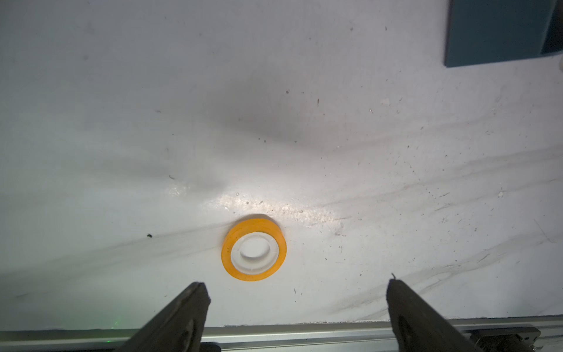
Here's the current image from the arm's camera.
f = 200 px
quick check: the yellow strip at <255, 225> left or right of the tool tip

Left.

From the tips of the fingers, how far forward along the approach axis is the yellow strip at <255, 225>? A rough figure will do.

6 cm.

